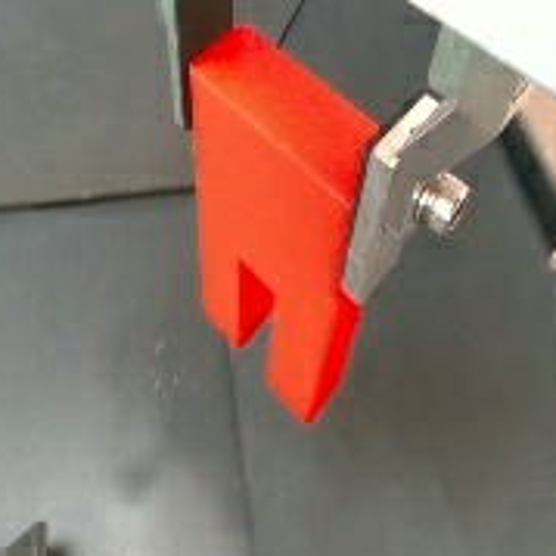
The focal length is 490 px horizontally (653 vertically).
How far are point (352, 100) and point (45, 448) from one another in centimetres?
27.4

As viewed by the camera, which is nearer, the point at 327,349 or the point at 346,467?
the point at 327,349

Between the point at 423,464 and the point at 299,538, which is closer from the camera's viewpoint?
the point at 423,464

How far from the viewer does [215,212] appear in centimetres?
18.3

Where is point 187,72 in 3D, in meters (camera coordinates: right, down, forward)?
(-0.029, -0.050, 0.156)

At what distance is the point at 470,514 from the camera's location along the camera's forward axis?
0.231m

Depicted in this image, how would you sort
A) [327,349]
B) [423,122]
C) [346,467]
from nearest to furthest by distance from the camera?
[423,122]
[327,349]
[346,467]

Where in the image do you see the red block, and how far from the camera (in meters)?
(278,218), 0.157 meters

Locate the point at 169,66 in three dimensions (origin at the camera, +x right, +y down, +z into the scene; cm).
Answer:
(-8.9, -13.0, 39.2)

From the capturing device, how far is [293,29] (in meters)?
0.402

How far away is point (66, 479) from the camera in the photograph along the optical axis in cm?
30.9

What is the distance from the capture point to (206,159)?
0.556 ft

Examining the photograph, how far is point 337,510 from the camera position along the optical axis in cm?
27.0

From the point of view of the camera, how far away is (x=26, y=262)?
37.4cm

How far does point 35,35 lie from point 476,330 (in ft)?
1.151

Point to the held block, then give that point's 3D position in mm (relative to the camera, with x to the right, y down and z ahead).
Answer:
(274, 194), at (-1, -20, 152)

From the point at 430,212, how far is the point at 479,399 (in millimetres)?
151

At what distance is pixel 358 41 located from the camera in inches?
13.75

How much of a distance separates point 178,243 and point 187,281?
1.14 inches
